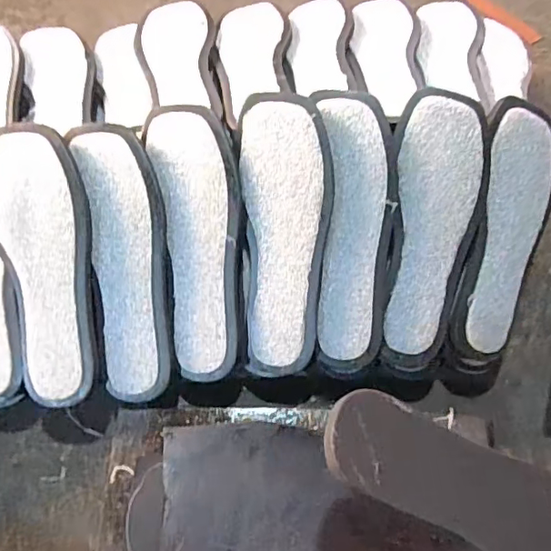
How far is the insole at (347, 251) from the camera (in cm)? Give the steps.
Endpoints: (349, 91), (358, 376)
True size: about 25.7 cm
Size in pixels = sqrt((358 - 349)^2 + (376 - 91)^2) = 285 px
Focal length: about 540 px
Distance from the camera = focal length * true size / size in pixels = 540 * 25.7 / 285 = 48.7 cm
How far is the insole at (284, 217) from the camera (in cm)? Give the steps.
Endpoints: (283, 92), (295, 374)
True size: about 25.3 cm
Size in pixels = sqrt((295 - 283)^2 + (374 - 92)^2) = 282 px
Distance from the camera = focal length * true size / size in pixels = 540 * 25.3 / 282 = 48.4 cm
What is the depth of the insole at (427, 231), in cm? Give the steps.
Endpoints: (436, 88), (420, 371)
True size: about 26.1 cm
Size in pixels = sqrt((436 - 420)^2 + (371 - 88)^2) = 283 px
Distance from the camera = focal length * true size / size in pixels = 540 * 26.1 / 283 = 49.8 cm
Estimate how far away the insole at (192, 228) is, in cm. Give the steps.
Endpoints: (182, 106), (222, 379)
True size: about 24.8 cm
Size in pixels = sqrt((222 - 182)^2 + (379 - 106)^2) = 276 px
Distance from the camera = focal length * true size / size in pixels = 540 * 24.8 / 276 = 48.5 cm
